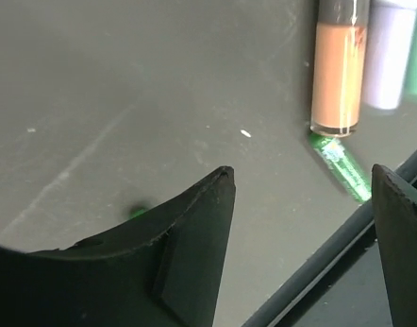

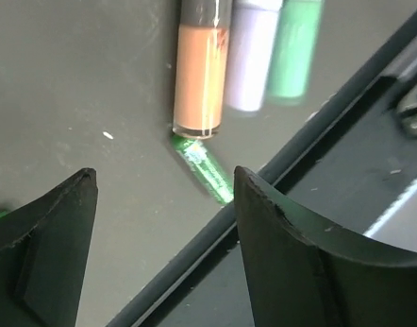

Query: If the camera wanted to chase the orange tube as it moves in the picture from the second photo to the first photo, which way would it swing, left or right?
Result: right
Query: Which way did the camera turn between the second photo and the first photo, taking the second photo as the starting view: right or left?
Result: left
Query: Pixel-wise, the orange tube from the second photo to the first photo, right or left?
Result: right
